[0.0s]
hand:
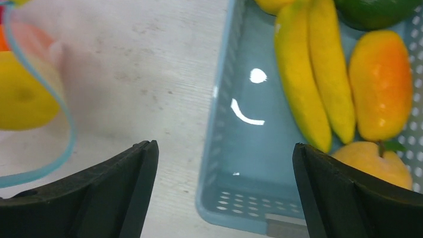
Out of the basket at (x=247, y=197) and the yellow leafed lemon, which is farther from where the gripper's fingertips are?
The yellow leafed lemon
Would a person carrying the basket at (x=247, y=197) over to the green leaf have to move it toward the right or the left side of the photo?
Right
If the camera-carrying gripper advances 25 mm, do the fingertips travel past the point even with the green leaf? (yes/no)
No
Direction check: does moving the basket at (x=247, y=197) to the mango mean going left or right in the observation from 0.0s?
Right
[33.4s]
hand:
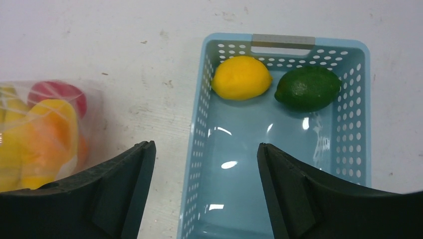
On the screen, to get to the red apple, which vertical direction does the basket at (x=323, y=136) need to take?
Up
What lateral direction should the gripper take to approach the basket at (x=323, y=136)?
Right
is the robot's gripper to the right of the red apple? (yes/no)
Yes
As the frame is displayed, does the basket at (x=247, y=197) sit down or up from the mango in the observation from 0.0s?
Down
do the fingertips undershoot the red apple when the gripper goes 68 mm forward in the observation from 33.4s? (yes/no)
Yes
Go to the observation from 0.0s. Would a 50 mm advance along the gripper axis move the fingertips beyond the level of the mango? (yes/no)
No
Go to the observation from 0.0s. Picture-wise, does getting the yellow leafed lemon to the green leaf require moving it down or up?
Down
